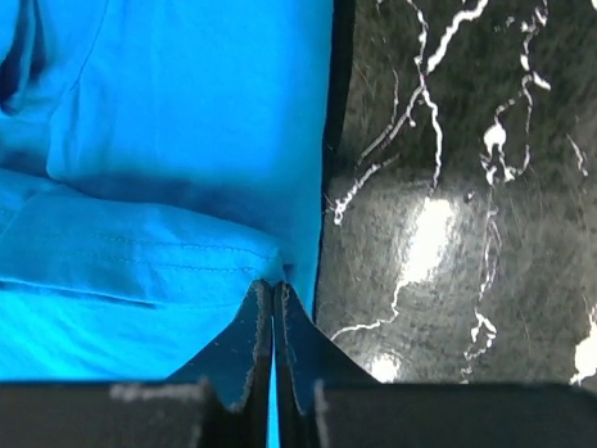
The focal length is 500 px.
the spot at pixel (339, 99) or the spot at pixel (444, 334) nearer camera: The spot at pixel (339, 99)
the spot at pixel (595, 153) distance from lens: 5.7 inches
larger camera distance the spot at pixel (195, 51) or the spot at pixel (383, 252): The spot at pixel (383, 252)
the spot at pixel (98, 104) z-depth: 6.9 inches
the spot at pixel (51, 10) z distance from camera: 6.4 inches
